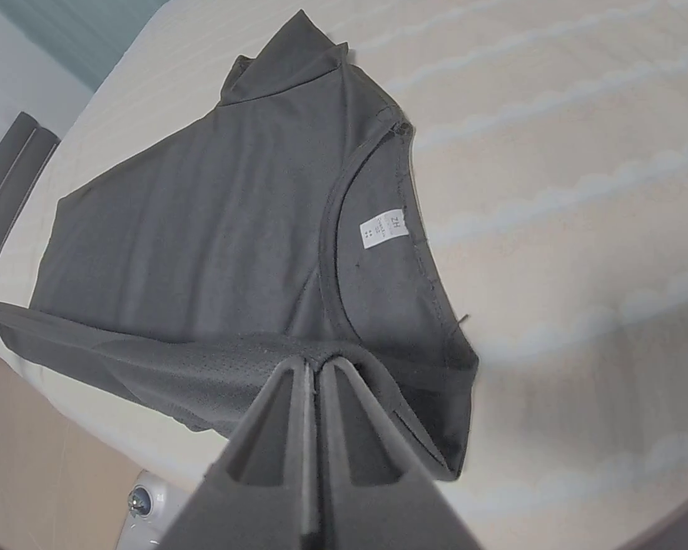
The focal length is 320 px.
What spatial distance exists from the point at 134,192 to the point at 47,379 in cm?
28.0

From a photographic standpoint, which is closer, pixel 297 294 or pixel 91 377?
pixel 297 294

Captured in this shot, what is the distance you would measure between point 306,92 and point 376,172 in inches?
5.40

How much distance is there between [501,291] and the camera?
0.596 ft

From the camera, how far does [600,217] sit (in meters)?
0.167

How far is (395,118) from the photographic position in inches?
9.39

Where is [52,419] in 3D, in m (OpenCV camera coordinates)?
(-1.073, 0.634, 0.948)

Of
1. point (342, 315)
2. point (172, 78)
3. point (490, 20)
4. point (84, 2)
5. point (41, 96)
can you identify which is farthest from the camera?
point (41, 96)

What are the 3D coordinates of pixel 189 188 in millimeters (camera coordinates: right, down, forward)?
(-169, -89, 320)

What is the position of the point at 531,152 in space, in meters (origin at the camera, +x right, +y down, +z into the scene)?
(0.130, -0.076, 0.195)

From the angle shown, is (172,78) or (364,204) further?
(172,78)

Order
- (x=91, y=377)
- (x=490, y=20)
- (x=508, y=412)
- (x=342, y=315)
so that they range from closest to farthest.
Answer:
(x=508, y=412), (x=342, y=315), (x=490, y=20), (x=91, y=377)

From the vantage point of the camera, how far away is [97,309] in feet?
1.032

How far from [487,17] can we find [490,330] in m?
0.289

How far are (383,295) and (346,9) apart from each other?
1.240 ft

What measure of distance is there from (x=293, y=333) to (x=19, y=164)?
7.940 feet

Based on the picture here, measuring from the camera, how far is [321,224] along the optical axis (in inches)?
9.34

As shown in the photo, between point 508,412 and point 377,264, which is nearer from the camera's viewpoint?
point 508,412

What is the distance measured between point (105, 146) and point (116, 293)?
0.397 metres

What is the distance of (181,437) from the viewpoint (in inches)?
8.77

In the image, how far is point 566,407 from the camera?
0.492 feet

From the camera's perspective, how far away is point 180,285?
27.4cm

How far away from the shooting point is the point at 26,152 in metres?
1.405
